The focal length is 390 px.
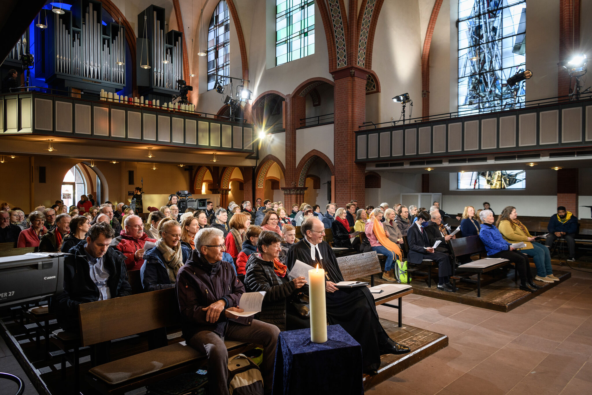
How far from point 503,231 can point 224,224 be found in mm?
4564

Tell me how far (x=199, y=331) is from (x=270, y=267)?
82 cm

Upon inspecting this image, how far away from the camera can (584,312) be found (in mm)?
4980

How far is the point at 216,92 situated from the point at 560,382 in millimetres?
17989

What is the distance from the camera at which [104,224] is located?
9.72ft

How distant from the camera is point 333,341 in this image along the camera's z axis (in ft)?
5.38

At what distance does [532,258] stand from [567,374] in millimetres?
5335

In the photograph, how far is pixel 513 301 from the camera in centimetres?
517

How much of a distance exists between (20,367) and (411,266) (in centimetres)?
593

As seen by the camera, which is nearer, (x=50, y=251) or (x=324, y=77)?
(x=50, y=251)

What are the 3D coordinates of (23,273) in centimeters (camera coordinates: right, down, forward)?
(-127, 35, 179)

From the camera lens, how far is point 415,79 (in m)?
15.2

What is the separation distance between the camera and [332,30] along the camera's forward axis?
13.2m

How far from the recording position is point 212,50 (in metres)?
19.7

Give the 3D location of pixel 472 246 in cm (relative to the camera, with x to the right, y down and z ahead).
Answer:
(295, 82, 643)

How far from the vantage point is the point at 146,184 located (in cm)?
1903

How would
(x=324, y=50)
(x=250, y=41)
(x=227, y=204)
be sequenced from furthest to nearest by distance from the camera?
1. (x=227, y=204)
2. (x=250, y=41)
3. (x=324, y=50)

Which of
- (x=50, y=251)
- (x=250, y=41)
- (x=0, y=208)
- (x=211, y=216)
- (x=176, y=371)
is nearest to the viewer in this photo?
(x=176, y=371)

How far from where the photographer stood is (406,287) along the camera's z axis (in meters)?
4.25

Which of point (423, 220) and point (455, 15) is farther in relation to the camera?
point (455, 15)

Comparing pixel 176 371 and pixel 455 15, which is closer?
pixel 176 371

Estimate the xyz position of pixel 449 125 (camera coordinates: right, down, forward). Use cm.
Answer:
(452, -213, 1138)

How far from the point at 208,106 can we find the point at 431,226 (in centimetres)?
1537
